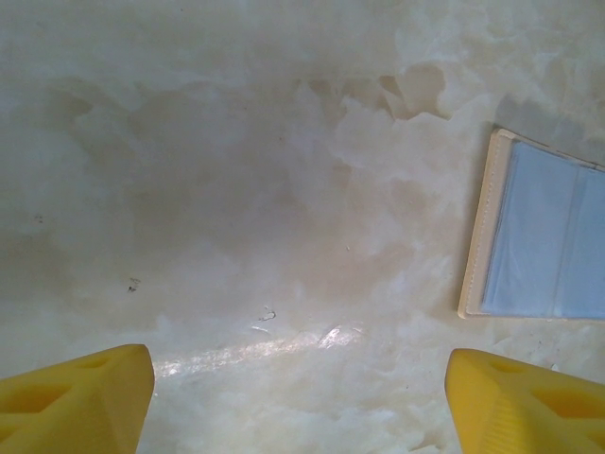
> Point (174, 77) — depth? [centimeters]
13.8
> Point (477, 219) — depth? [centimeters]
20.7
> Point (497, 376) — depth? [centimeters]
7.4
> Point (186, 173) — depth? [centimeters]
14.3
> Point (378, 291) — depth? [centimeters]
18.5
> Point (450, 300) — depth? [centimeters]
20.5
